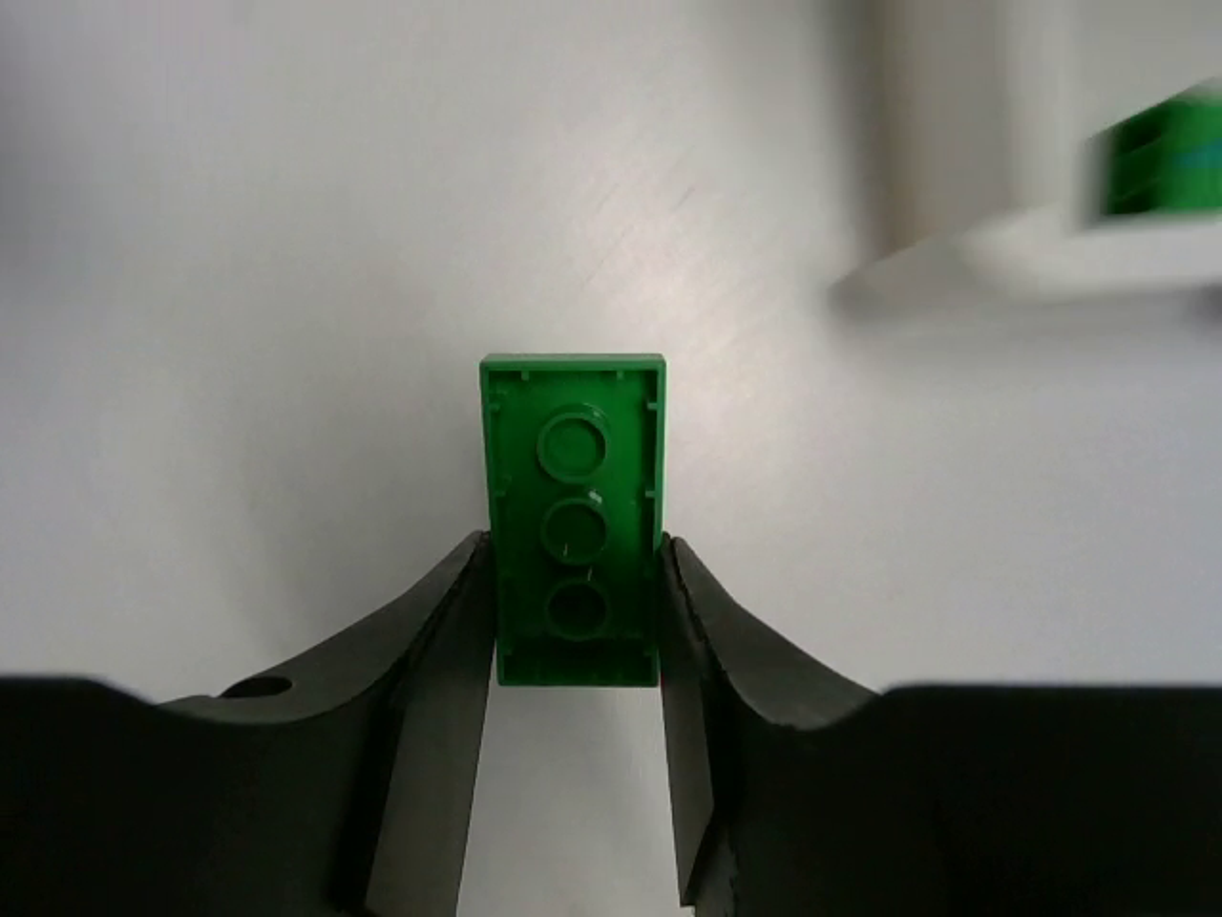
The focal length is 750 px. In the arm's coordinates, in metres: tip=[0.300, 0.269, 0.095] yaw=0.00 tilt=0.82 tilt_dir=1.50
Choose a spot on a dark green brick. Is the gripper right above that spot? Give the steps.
Dark green brick: pixel (573, 411)
Where the gripper would land: (579, 553)
Offset right in the picture: about -0.002 m
Offset up in the picture: about 0.028 m
Picture right, in the arm's axes = (cos(yaw), sin(yaw)) = (cos(0.00), sin(0.00)) = (1.000, 0.000)
Picture up, in the arm's axes = (-sin(yaw), cos(yaw)) = (0.000, 1.000)
Move = offset right * picture right + offset up * picture up = -0.002 * (1.000, 0.000) + 0.028 * (0.000, 1.000) = (-0.002, 0.028) m
Target = tip + move = (0.300, 0.269) + (-0.002, 0.028) = (0.298, 0.297) m
Distance to move = sqrt((-0.002)^2 + 0.028^2) = 0.028 m
Lined up (within 0.02 m)? 0.028 >= 0.02, so no
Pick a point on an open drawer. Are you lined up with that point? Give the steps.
Open drawer: pixel (995, 258)
Where the gripper would land: (579, 553)
Offset right in the picture: about 0.091 m
Offset up in the picture: about 0.063 m
Picture right, in the arm's axes = (cos(yaw), sin(yaw)) = (cos(0.00), sin(0.00)) = (1.000, 0.000)
Picture up, in the arm's axes = (-sin(yaw), cos(yaw)) = (0.000, 1.000)
Move = offset right * picture right + offset up * picture up = 0.091 * (1.000, 0.000) + 0.063 * (0.000, 1.000) = (0.091, 0.063) m
Target = tip + move = (0.300, 0.269) + (0.091, 0.063) = (0.391, 0.332) m
Distance to move = sqrt(0.091^2 + 0.063^2) = 0.111 m
Lined up (within 0.02 m)? 0.111 >= 0.02, so no
